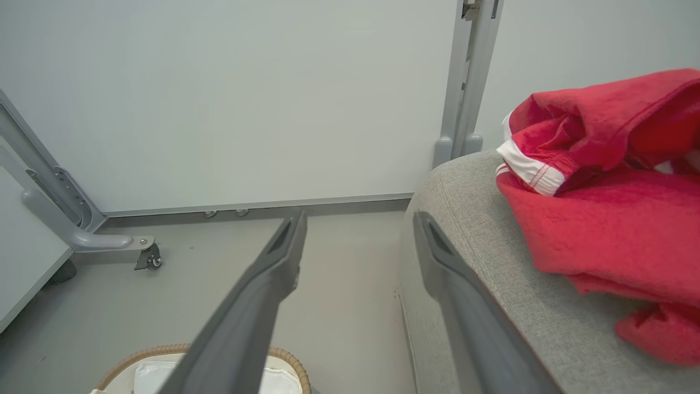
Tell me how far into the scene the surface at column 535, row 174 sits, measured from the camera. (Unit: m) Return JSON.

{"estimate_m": 0.199}

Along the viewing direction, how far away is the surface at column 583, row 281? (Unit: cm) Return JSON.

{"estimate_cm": 15.5}

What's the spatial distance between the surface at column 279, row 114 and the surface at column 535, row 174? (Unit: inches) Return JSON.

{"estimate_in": 20.8}

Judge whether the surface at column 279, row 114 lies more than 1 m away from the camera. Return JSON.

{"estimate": false}

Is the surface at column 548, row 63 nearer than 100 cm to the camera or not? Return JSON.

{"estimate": true}

